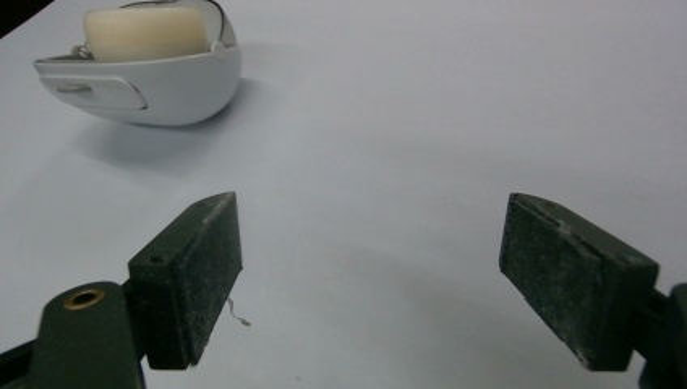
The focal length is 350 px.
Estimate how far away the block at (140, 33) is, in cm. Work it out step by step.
Real span ~ 6.5 cm
Opposite edges: (86, 36), (204, 30)
Apparent span = sqrt((204 - 86)**2 + (36 - 30)**2) = 118 px
Distance = focal length * real span / apparent span = 350 * 6.5 / 118 = 19.3 cm
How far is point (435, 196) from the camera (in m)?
0.162
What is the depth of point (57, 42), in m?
0.420
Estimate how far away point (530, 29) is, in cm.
21.5
